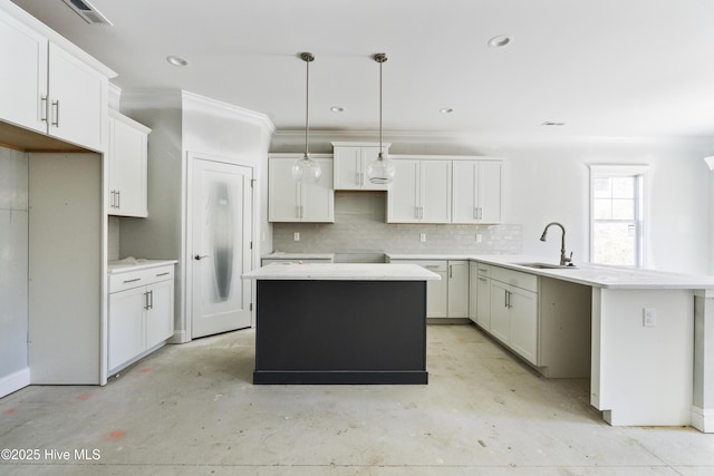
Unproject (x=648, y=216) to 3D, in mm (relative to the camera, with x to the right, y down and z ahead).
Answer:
(4512, -328, 5133)

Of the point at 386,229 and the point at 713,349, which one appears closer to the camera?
the point at 713,349

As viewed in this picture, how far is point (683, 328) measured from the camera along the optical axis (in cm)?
207

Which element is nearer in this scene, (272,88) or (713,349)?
(713,349)

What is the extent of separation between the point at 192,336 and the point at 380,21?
3572 mm

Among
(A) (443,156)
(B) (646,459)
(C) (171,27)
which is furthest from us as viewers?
(A) (443,156)

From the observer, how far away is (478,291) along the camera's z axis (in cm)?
415

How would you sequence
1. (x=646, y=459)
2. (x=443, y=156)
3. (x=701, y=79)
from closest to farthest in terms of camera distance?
1. (x=646, y=459)
2. (x=701, y=79)
3. (x=443, y=156)

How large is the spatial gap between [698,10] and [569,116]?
207 cm

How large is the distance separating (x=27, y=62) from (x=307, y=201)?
3.07 metres

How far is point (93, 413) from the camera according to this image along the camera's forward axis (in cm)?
222

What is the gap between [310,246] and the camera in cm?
505

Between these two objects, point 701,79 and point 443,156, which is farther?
point 443,156

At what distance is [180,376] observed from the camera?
9.19 feet

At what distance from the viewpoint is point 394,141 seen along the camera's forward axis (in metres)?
5.07

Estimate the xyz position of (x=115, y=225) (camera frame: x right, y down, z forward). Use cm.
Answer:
(-256, -13, 352)

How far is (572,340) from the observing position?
2.82 meters

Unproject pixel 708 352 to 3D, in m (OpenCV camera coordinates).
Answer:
(2.14, 0.70, 2.01)

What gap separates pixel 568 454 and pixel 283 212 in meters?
3.95

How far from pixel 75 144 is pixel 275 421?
235cm

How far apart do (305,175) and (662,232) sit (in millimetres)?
5714

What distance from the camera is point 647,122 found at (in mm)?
4418

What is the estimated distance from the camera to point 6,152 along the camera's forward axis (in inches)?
95.0
